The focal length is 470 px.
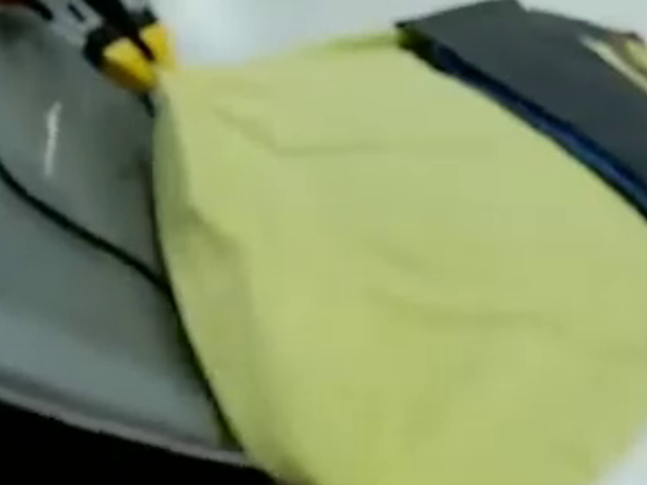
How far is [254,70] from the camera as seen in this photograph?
359mm

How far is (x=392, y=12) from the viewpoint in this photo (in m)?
0.43

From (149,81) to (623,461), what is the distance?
0.33m

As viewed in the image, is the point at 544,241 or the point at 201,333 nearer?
the point at 201,333

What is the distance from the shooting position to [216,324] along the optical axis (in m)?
0.15

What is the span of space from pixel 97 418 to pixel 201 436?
0.128ft

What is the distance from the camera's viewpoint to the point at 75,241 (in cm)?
17.8

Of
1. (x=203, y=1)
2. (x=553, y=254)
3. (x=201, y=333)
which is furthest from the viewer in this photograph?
(x=203, y=1)

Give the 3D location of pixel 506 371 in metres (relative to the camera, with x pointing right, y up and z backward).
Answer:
(0.061, -0.042, -0.145)

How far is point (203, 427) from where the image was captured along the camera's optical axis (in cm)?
14.6

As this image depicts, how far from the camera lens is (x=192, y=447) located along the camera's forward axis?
140 millimetres

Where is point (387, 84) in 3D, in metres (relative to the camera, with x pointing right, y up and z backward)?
(0.044, 0.112, -0.318)

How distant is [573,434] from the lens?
12.8 cm

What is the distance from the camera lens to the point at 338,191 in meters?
0.24

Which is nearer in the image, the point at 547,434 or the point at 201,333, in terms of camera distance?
the point at 547,434

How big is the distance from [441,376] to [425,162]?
131mm

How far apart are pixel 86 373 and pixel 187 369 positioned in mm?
55

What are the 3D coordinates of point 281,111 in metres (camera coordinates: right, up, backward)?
(-0.028, 0.088, -0.308)

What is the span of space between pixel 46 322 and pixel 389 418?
4.18 inches

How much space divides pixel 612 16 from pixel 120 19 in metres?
0.46

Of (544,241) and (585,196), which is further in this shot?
(585,196)

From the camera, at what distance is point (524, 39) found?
0.34 metres

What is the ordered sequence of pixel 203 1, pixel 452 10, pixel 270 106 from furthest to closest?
pixel 203 1
pixel 452 10
pixel 270 106
